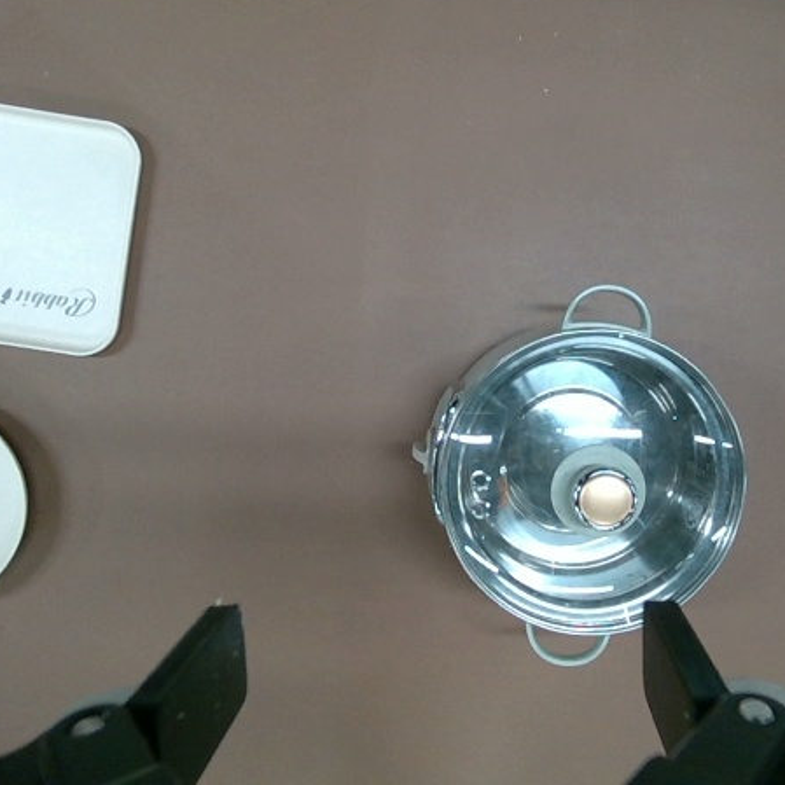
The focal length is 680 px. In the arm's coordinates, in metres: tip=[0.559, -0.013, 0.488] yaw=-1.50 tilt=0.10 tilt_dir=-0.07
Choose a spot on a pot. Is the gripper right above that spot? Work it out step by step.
Pot: at (583, 453)
Spot straight below the gripper: (464, 431)
Gap right in the image ≈ 0.088 m
Gap up in the image ≈ -0.012 m
Image right, in the arm's axes = (cos(yaw), sin(yaw)) = (cos(-1.50), sin(-1.50)) = (0.071, -0.997)
Image up, in the arm's axes = (-sin(yaw), cos(yaw)) = (0.997, 0.071)
Move = gap right × image right + gap up × image up = 0.088 × (0.071, -0.997) + (-0.012) × (0.997, 0.071) = (-0.006, -0.089) m
Goal = tip + move = (0.559, -0.013) + (-0.006, -0.089) = (0.553, -0.102) m
Distance to move = √((-0.006)² + (-0.089)²) = 0.089 m
Lined up (within 0.02 m)? 0.089 ≥ 0.02, so no
